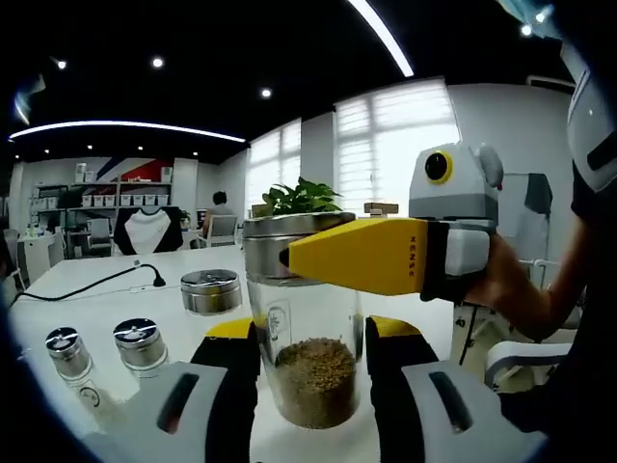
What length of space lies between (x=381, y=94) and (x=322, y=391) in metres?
2.976

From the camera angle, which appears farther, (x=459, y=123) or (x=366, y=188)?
(x=366, y=188)

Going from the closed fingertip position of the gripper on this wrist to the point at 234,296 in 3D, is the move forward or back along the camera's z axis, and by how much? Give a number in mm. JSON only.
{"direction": "forward", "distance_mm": 25}

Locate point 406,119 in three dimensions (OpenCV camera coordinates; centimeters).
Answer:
(112.3, -135.2, 202.6)

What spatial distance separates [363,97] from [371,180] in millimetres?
1244

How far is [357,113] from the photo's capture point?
8.025 feet

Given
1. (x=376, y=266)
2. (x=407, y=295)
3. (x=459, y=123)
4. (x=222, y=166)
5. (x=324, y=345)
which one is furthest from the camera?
(x=222, y=166)

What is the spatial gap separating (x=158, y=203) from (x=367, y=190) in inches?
174.95

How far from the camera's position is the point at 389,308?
0.355m

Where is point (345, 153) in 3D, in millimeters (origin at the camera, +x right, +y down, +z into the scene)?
(425, -1037, 2614)

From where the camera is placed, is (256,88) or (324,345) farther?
(256,88)

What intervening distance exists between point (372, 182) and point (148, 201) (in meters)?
4.639

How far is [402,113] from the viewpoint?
2046 millimetres

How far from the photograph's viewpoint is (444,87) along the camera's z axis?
1.609m

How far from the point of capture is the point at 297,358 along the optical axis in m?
0.077

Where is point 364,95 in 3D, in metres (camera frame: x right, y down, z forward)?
(0.708, -1.879, 2.334)

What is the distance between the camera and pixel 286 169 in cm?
338.1

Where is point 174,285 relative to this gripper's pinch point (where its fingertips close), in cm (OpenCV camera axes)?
(-36.7, 9.6, 30.4)

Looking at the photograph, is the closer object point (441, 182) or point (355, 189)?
point (441, 182)

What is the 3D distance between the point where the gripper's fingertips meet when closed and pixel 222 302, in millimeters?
72

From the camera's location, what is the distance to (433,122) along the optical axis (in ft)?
5.966

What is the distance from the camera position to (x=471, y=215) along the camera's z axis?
10.4 cm

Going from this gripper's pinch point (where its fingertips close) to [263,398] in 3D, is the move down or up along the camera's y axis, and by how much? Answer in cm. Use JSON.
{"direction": "down", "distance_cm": 11.4}

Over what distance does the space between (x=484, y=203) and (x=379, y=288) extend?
10.6 centimetres

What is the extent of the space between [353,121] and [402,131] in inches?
29.42

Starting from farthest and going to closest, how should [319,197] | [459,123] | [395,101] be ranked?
[395,101] > [459,123] > [319,197]

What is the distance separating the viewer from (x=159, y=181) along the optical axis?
145.64 inches
